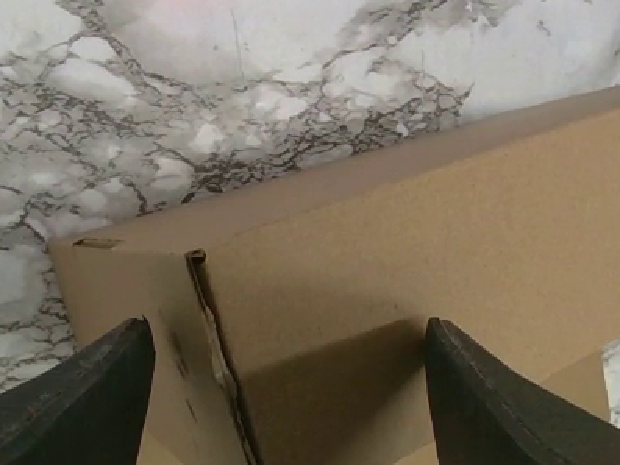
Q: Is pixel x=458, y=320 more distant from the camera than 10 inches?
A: No.
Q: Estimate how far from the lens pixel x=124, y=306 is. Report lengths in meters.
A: Maybe 0.179 meters.
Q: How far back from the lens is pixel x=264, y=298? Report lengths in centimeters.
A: Pixel x=264, y=298 sits about 12.9 centimeters away.
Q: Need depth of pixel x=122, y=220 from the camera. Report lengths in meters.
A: 0.296 meters or so.
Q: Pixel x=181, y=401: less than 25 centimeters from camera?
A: Yes.
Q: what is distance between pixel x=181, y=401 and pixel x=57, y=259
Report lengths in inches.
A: It's about 5.3 inches.
